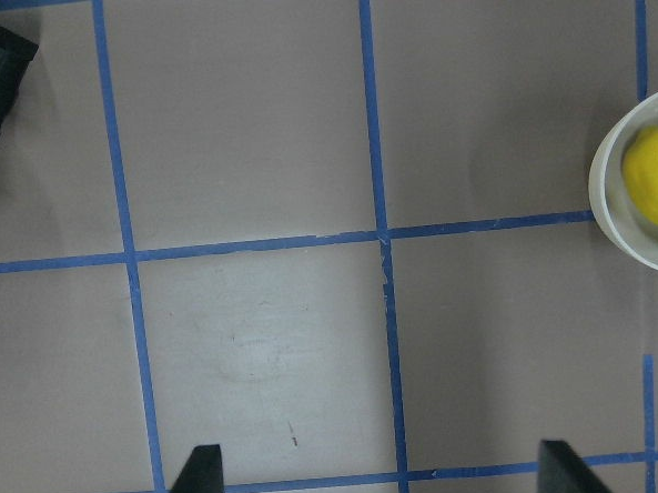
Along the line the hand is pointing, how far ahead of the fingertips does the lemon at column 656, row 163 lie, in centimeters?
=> Approximately 28.0 centimeters
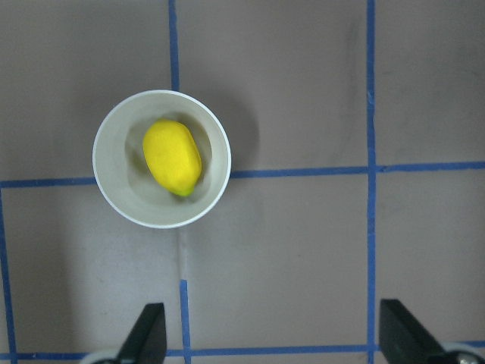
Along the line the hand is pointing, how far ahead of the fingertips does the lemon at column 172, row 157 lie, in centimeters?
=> Approximately 24.3 centimeters
